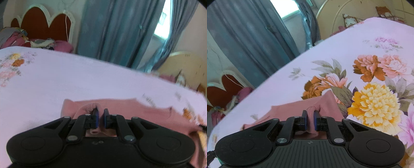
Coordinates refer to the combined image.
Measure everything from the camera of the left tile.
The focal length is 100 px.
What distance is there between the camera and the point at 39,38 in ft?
3.550

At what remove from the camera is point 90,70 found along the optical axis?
344mm

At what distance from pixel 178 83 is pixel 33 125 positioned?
63.71 inches

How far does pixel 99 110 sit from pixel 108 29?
1.103 meters

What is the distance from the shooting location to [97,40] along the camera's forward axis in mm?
1067

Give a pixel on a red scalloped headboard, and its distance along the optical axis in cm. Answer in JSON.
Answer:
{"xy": [42, 26], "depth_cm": 97.5}

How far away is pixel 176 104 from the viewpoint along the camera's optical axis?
0.321 meters

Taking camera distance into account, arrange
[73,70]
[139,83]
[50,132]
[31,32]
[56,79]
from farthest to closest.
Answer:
[31,32]
[139,83]
[73,70]
[56,79]
[50,132]

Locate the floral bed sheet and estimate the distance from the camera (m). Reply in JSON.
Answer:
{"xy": [77, 80], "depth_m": 0.286}

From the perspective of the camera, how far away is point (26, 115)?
155 mm

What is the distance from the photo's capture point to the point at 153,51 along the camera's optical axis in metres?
1.149

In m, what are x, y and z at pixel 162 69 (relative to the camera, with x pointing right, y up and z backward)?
(0.928, 0.263, -1.221)

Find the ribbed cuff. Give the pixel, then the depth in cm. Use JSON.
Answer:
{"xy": [89, 107], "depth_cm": 15.5}

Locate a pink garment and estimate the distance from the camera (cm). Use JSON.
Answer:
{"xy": [129, 108], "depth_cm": 24.7}

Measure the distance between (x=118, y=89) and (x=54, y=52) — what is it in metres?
0.323

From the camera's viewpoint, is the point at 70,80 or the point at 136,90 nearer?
the point at 70,80

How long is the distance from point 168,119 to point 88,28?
115.9cm

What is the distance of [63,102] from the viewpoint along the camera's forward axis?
0.703 ft

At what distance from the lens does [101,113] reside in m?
0.146

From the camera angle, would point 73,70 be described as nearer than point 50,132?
No

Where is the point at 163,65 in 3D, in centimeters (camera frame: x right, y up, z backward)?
(91.6, 32.8, -117.0)
